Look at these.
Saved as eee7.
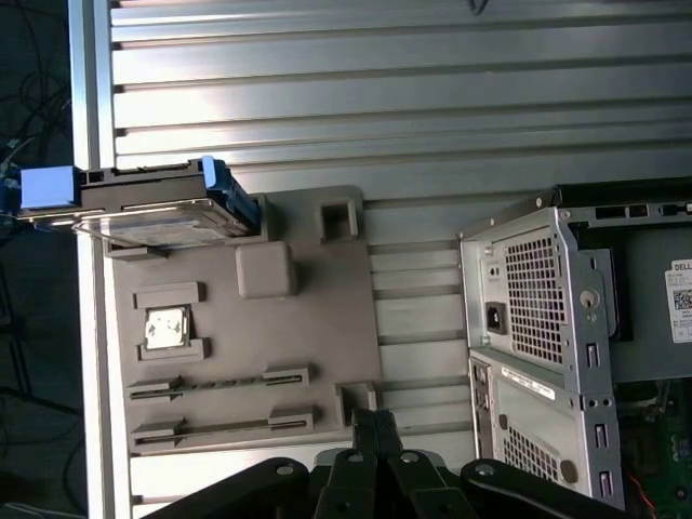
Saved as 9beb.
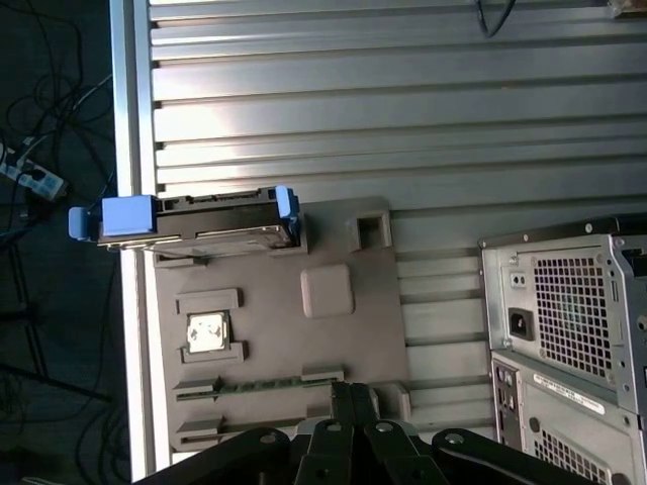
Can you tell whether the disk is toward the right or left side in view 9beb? Left
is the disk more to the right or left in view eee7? Left
